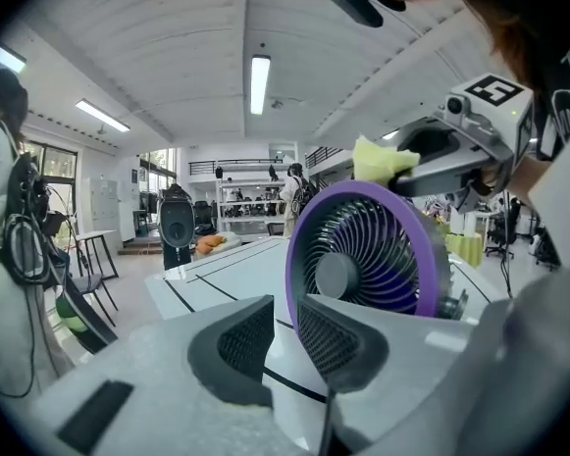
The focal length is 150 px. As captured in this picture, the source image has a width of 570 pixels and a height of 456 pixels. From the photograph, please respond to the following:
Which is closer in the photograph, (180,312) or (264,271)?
(180,312)

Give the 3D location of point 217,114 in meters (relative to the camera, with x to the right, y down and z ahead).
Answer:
(-1.376, -2.291, 2.384)

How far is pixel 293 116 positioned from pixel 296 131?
0.758 metres

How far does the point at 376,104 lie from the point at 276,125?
226.1cm

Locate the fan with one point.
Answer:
(364, 261)

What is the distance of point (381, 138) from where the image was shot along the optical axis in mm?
3443

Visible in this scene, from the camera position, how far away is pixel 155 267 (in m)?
2.099

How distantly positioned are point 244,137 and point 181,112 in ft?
5.362

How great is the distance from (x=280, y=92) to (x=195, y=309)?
3.026 m

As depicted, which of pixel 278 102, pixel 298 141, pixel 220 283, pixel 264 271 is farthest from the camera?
pixel 298 141

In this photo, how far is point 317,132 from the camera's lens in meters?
3.437

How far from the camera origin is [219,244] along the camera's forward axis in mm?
2599

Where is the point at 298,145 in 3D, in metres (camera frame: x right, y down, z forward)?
(0.369, -2.225, 3.665)

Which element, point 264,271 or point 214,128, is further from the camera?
point 214,128

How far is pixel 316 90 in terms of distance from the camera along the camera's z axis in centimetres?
193.1

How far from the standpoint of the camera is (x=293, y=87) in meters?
1.866

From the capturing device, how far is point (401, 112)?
2.129m

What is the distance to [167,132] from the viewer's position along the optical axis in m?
2.587
